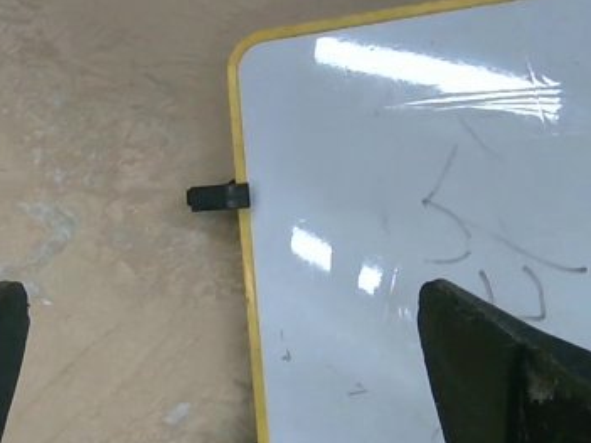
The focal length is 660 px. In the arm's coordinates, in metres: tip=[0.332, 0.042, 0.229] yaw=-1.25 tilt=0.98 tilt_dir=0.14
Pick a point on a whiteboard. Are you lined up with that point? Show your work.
Whiteboard: at (490, 142)
Spot straight below the gripper: (122, 275)
Error right in the picture ~ 0.161 m
Error up in the picture ~ 0.062 m
Picture right, in the arm's axes = (cos(yaw), sin(yaw)) = (cos(-1.25), sin(-1.25)) = (0.315, -0.949)
Picture up, in the arm's axes = (-sin(yaw), cos(yaw)) = (0.949, 0.315)
Move = error right * picture right + error up * picture up = 0.161 * (0.315, -0.949) + 0.062 * (0.949, 0.315) = (0.110, -0.133) m
Target = tip + move = (0.332, 0.042) + (0.110, -0.133) = (0.442, -0.091) m
Distance to move = sqrt(0.110**2 + (-0.133)**2) = 0.173 m
Lined up (within 0.02 m)? 0.173 >= 0.02, so no
